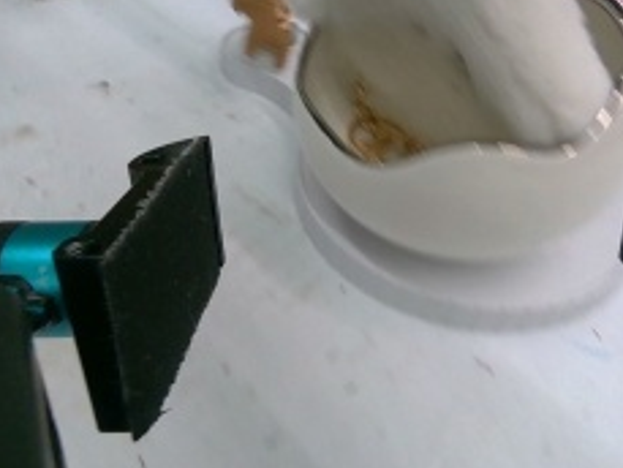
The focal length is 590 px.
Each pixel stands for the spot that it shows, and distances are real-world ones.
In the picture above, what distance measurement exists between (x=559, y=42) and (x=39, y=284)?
0.449ft

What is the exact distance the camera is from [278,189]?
282 millimetres

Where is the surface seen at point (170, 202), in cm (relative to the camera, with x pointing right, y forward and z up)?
(-2.1, 9.3, 0.5)

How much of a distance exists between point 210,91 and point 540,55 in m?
0.220

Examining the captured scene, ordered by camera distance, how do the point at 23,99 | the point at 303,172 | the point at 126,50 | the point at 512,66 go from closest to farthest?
the point at 512,66 → the point at 303,172 → the point at 23,99 → the point at 126,50

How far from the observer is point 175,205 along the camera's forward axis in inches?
3.75

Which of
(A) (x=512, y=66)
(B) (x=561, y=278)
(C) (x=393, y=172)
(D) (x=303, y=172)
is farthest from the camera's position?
(D) (x=303, y=172)

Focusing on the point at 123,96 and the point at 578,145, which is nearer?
the point at 578,145

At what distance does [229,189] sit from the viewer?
0.281 metres

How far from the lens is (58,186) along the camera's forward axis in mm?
278

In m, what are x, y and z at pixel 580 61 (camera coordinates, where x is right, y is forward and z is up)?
(0.076, 0.158, 0.049)

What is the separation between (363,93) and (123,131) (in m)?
0.127

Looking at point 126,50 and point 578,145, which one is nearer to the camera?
point 578,145

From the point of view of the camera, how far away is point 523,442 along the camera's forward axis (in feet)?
0.653

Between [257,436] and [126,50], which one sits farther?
[126,50]

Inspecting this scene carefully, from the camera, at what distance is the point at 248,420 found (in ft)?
0.668

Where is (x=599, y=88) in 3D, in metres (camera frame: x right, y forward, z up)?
(0.085, 0.164, 0.043)

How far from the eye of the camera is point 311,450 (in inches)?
7.74

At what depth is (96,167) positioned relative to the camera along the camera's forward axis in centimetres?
28.7

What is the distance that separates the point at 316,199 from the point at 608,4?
0.136 meters

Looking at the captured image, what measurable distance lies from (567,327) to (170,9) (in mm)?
321

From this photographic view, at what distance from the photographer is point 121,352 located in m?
0.078

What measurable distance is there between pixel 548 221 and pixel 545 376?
6.4 cm
